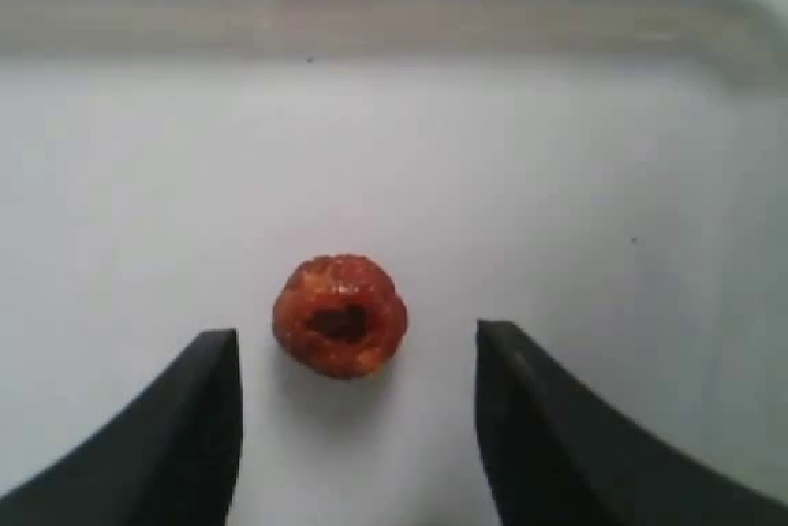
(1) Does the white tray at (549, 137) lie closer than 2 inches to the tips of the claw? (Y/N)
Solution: N.
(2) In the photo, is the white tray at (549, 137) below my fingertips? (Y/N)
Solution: N.
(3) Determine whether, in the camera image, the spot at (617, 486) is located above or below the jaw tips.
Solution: Below.
